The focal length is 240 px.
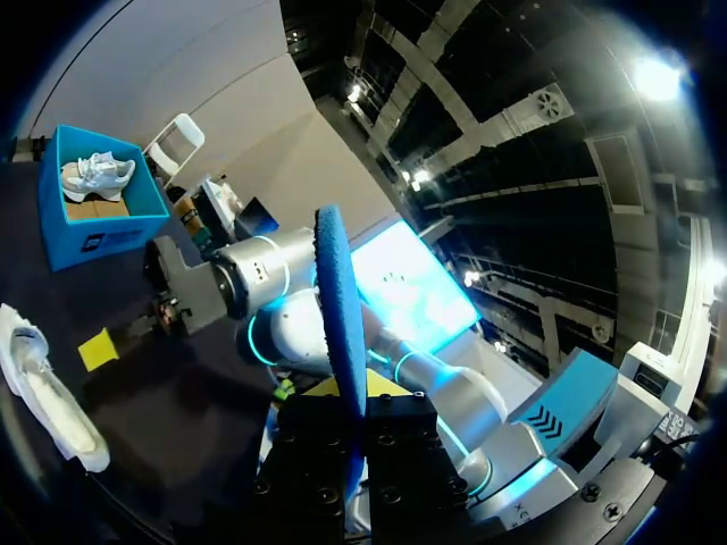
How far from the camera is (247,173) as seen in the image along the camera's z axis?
2.133m

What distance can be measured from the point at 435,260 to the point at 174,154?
2561 mm

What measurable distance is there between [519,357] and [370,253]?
6803 mm

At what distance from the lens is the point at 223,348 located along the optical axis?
0.653 m

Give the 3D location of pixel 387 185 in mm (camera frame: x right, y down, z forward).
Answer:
(775, -2727, 6713)

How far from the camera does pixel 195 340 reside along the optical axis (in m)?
0.549

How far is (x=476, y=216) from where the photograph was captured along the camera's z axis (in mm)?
5207

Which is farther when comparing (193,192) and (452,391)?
(193,192)

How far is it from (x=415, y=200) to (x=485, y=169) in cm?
289.5

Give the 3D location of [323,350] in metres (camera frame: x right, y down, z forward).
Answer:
(-0.055, 0.104, 0.334)

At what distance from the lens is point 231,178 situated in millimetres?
2125

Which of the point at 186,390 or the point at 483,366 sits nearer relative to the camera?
the point at 186,390

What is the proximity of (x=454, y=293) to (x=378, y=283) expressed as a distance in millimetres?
582

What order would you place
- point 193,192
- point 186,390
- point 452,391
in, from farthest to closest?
point 193,192
point 186,390
point 452,391

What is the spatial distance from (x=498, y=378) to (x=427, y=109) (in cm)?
494.7

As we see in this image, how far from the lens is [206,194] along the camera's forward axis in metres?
1.438

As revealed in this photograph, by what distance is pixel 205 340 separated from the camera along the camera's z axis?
590mm

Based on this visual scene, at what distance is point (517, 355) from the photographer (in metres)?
6.037

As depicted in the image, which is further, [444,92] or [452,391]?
[444,92]

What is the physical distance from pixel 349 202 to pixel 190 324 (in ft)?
7.027

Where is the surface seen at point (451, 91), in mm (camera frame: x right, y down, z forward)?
(1616, -3358, 3131)

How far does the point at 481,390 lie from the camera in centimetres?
26.5

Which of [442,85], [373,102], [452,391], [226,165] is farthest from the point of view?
[373,102]
